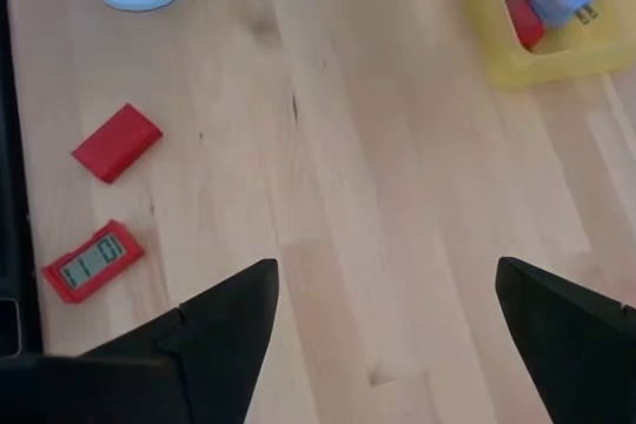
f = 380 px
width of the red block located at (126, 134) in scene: 0.038 m
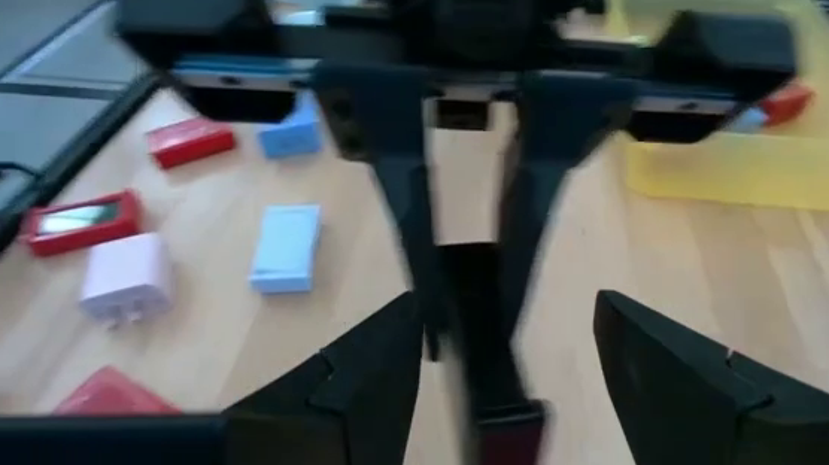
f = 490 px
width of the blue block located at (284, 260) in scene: 0.037 m
